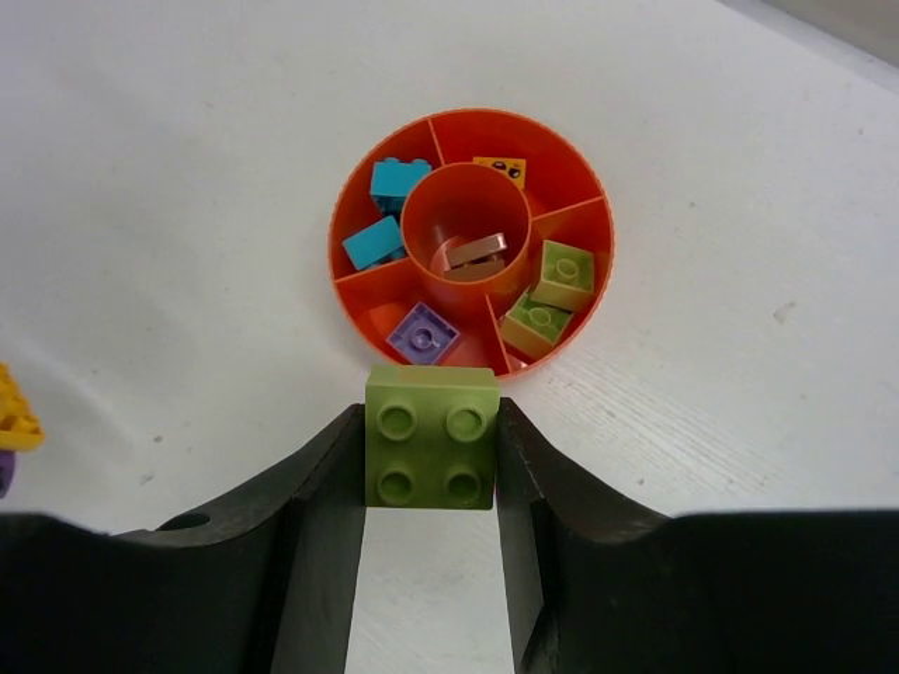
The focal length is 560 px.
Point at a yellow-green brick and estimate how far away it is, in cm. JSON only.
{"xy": [429, 413], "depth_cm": 13.1}
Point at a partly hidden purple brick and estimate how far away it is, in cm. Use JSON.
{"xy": [423, 337], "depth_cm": 33.4}
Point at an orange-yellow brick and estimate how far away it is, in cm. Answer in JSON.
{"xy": [20, 427], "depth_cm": 26.4}
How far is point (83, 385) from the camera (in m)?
0.393
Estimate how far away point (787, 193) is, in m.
0.373
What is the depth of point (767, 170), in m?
0.377
